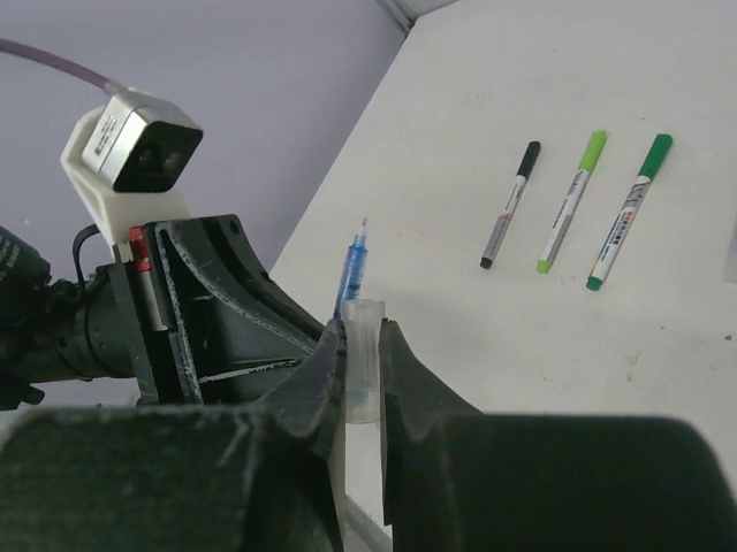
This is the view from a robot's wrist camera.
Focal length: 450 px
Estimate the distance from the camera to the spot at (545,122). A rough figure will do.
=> 46 cm
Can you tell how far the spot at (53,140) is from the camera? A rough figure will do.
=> 60 cm
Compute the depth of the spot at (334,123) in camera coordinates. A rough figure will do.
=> 84 cm
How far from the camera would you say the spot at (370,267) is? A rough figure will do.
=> 55 cm
